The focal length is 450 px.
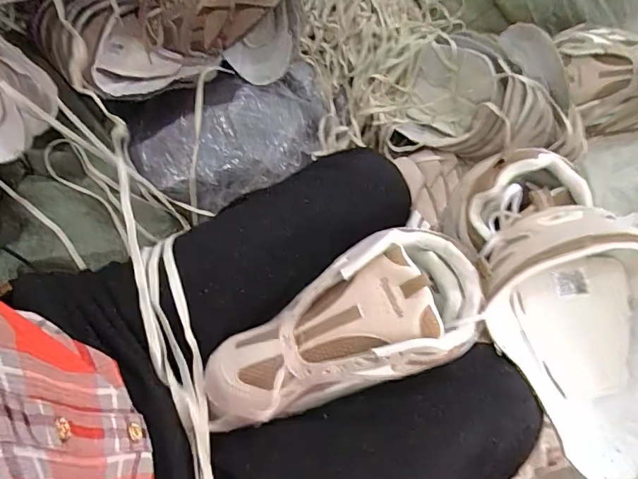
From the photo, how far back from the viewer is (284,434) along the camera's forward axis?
0.376 m

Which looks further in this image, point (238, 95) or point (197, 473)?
point (238, 95)

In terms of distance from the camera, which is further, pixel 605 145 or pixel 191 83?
pixel 605 145

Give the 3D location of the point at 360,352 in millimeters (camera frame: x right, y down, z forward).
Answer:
(32, 87, 349)

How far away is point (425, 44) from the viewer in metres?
0.799

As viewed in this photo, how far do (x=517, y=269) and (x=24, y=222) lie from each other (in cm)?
67.3

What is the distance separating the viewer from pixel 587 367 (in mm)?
420

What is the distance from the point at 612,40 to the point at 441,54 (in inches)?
12.43

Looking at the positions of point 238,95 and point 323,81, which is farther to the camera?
point 323,81

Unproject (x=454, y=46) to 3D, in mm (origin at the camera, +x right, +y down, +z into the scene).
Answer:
(241, -341, 796)

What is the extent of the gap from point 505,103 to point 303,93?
0.345 meters

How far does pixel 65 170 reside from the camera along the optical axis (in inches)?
27.19

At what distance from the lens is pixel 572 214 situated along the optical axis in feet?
1.226

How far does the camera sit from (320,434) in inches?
14.76

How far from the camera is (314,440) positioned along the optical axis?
37.3 centimetres

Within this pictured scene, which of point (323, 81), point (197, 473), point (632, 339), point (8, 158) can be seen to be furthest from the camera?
point (323, 81)

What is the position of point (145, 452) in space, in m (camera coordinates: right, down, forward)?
(-0.116, 0.142, 0.301)

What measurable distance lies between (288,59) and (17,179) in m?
0.459

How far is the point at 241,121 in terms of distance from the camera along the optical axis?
0.734m

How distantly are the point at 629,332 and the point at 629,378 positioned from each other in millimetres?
44

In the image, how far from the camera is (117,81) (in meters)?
0.717

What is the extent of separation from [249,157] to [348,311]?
44.1 cm

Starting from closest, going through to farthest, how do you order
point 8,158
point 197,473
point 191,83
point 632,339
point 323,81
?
point 197,473 < point 632,339 < point 8,158 < point 191,83 < point 323,81
